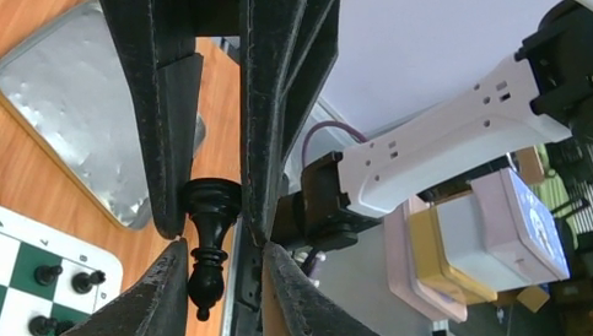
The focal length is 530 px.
What is the depth value of point (28,298)? Say it as you would aloud.
=> Fourteen inches
How far away does point (263,107) sit from the point where this was shot? Say it as you would aloud.
=> Five inches
Quick one: depth of point (125,58)? Say it as you would aloud.
=> Five inches
What distance is there between point (87,243) and point (145,5)? Say it as you would aloud.
=> Thirteen inches
At what distance from the camera does point (87,243) appear? Say it as you would aloud.
=> Seventeen inches
Between point (296,112) and point (145,5), which is at greater depth?
=> Point (296,112)
